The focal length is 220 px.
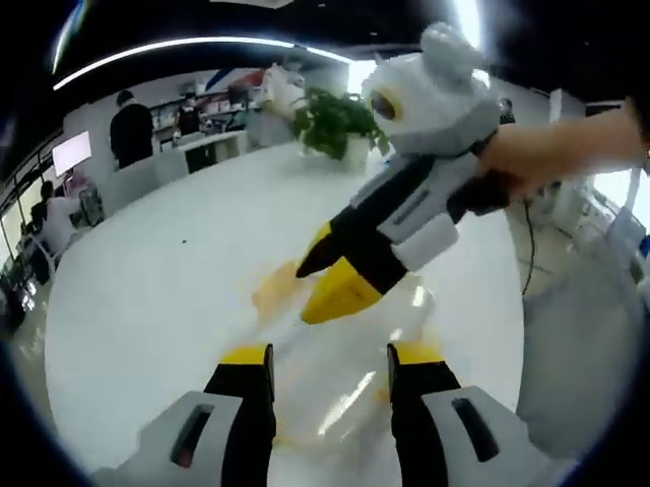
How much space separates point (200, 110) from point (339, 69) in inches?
124.17

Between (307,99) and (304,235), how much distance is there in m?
0.509

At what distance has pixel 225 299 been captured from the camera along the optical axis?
268 mm

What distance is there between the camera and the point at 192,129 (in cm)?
301.0

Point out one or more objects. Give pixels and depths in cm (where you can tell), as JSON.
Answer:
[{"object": "white table", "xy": [152, 274], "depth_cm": 30.4}, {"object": "potted plant", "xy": [335, 122], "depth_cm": 56.5}, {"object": "clear plastic container", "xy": [330, 391]}]

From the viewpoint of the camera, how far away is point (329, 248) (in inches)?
6.36

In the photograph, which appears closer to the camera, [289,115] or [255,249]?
[255,249]

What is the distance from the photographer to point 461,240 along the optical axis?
36.6 cm

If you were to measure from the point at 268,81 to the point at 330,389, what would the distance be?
5.029 ft

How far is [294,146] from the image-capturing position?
1.142 meters

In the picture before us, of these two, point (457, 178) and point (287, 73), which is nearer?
point (457, 178)

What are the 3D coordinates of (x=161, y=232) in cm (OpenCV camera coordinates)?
(-43.4, -2.9, 42.7)

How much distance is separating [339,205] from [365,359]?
1.167ft

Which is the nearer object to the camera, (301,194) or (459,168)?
(459,168)

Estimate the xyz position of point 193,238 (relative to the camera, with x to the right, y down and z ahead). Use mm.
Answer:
(-296, -11, 395)

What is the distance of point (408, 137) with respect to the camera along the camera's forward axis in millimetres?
115

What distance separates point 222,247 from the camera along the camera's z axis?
36.9 centimetres

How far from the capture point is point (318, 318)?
0.121 m
